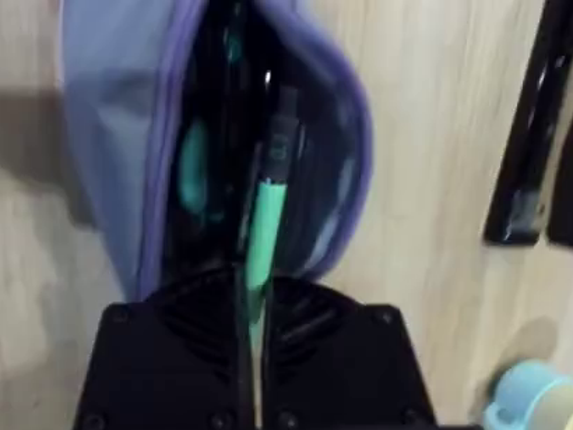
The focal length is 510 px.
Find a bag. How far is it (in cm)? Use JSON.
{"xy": [151, 105], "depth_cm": 16.8}
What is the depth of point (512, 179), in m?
0.33
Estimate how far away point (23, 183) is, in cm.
23.5
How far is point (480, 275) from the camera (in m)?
0.36
